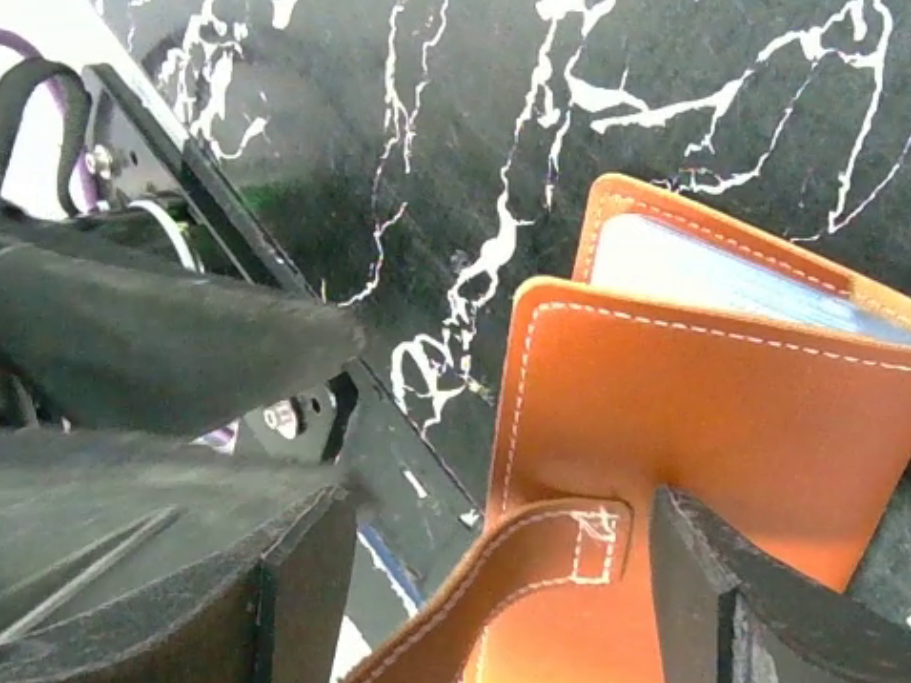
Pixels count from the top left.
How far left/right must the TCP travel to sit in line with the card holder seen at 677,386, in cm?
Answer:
2.9 right
